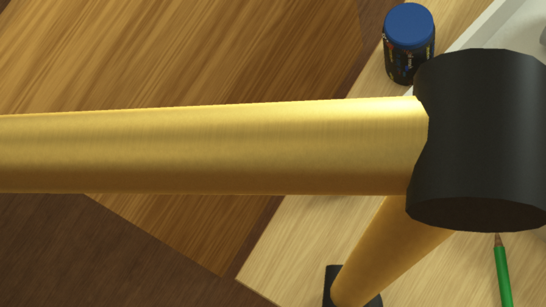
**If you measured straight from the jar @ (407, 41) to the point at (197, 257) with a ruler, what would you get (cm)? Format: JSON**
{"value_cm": 93.4}

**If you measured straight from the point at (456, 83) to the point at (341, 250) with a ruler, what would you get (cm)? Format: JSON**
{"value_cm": 63.3}

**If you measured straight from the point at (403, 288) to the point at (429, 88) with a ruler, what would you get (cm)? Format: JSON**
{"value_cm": 61.4}

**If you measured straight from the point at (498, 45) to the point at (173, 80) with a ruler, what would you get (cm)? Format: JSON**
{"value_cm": 52.2}

